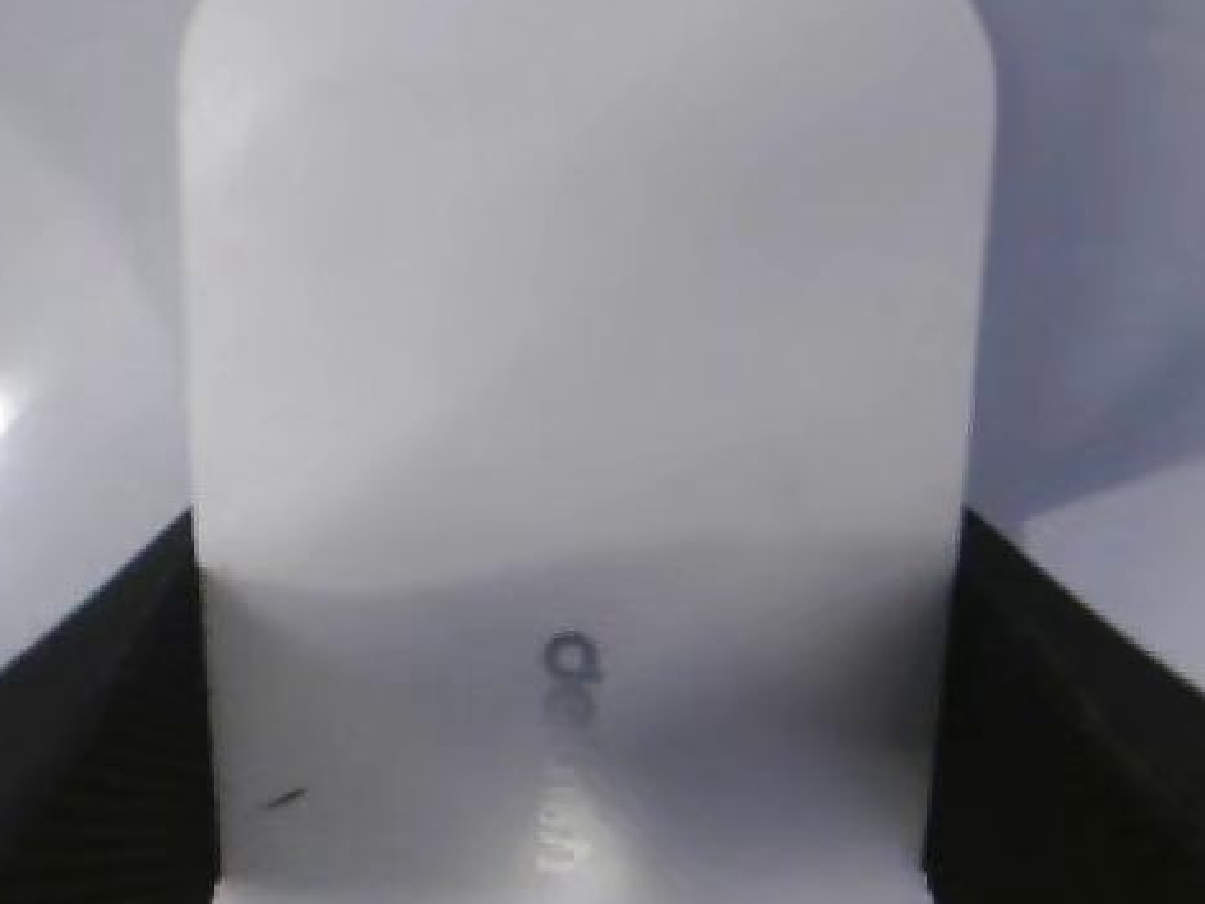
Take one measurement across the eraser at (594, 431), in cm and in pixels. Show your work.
Physical size ≈ 6.1 cm
Edges: (192, 431), (968, 431)
Size in pixels = 968 - 192 = 776 px
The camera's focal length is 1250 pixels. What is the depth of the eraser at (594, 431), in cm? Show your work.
Depth = focal length × physical size / size in pixels = 1250 × 6.1 / 776 = 9.8 cm
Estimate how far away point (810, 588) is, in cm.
10.0
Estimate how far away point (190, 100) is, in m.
0.094
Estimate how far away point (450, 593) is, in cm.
10.0
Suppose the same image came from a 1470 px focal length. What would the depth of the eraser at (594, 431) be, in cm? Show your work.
Depth = focal length × physical size / size in pixels = 1470 × 6.1 / 776 = 11.6 cm
